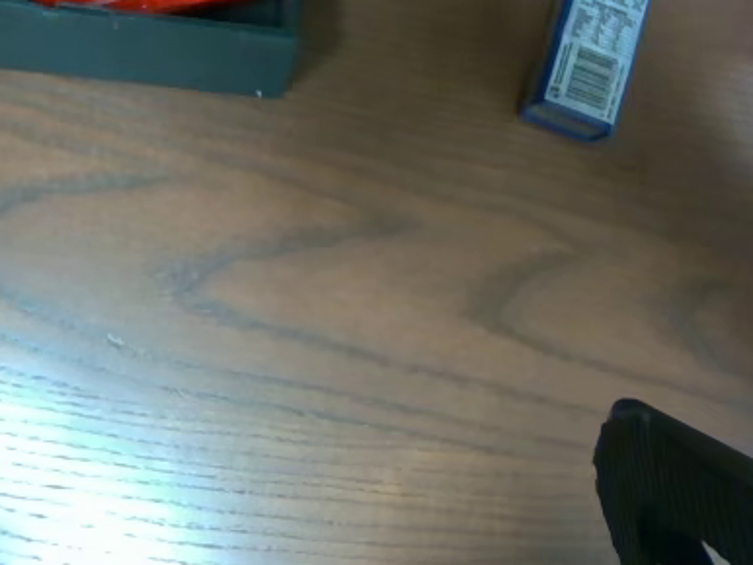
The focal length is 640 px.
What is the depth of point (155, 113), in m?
0.282
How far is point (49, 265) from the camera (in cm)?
27.2
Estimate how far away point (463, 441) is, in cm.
28.5
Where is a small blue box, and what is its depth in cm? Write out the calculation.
Position in the image: (572, 106)
Edge pixels: (551, 34), (633, 64)
Size in pixels = √((633 - 551)² + (64 - 34)²) = 87 px
Physical size ≈ 4.0 cm
Depth = focal length × physical size / size in pixels = 640 × 4.0 / 87 = 29.4 cm
